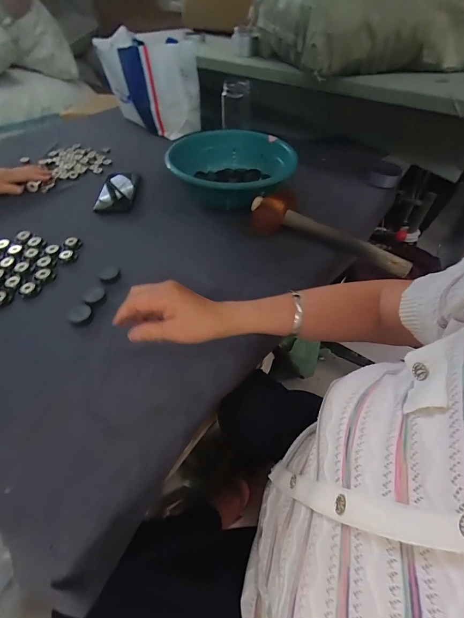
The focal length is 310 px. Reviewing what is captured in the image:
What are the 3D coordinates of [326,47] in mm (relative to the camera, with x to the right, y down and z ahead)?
(178, -496, 580)

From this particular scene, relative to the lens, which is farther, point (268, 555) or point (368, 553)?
point (268, 555)

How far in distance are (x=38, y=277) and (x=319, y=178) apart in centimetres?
63.9

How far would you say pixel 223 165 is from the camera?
2.417 feet

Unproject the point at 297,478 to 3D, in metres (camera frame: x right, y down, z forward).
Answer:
(0.063, 0.163, 0.294)

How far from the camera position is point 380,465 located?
0.197 m

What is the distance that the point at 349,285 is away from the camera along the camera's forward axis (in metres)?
0.386

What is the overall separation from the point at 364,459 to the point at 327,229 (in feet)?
1.429

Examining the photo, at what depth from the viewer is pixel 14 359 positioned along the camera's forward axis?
16.40 inches

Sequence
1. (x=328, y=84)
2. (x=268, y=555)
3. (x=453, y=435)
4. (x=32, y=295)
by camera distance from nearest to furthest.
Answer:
1. (x=453, y=435)
2. (x=268, y=555)
3. (x=32, y=295)
4. (x=328, y=84)

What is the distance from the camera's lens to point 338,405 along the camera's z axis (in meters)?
0.261

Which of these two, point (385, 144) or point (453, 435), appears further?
point (385, 144)

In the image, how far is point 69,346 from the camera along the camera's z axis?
0.425m

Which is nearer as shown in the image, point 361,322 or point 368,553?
point 368,553

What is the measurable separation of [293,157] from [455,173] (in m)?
0.494

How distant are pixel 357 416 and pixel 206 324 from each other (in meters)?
0.179

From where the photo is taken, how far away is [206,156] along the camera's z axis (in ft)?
2.372

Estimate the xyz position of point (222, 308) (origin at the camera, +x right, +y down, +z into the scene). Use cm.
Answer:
(-1.1, 0.0, 35.8)

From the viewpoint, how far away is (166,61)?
2.663 ft

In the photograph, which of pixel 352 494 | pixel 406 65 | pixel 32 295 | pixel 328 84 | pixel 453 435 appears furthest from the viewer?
pixel 406 65

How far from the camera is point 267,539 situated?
30.9 centimetres

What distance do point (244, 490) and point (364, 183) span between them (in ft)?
2.492

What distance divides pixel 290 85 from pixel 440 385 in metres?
0.784
